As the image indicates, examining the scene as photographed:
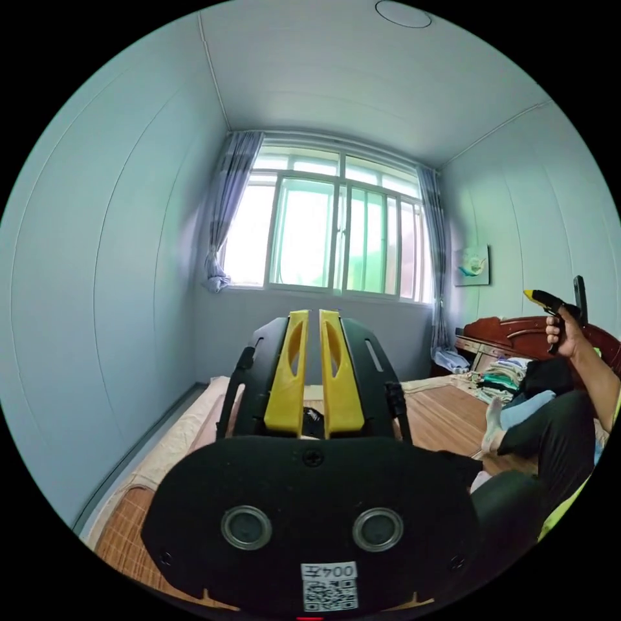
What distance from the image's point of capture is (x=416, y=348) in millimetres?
2058

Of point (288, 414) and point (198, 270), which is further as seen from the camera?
point (198, 270)

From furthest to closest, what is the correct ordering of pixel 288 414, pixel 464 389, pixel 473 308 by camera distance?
1. pixel 473 308
2. pixel 464 389
3. pixel 288 414

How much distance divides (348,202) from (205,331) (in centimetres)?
222.1

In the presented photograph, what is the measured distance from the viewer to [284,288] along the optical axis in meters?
1.860

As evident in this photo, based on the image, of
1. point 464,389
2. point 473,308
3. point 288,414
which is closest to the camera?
point 288,414

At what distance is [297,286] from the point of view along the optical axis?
187.4cm

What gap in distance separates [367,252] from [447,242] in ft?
3.778

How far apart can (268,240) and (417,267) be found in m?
1.918

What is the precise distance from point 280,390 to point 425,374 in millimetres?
2621

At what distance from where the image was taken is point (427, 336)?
2.078 meters

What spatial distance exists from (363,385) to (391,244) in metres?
2.394

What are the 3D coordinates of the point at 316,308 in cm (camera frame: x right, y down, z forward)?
(2.9, -7.6, 187.1)

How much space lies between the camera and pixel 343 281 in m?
1.974

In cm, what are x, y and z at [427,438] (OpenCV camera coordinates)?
(51.4, 55.1, 61.7)

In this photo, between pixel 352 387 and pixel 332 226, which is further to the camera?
pixel 332 226

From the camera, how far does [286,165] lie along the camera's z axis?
180.5cm

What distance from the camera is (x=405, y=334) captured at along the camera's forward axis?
2.035 metres

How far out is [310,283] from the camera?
6.403 ft

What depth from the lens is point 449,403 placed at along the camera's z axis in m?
0.896

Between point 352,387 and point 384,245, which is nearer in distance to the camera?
point 352,387

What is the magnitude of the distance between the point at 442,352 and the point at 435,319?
1.380 feet

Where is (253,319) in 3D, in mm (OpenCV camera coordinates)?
(-618, 37, 1793)
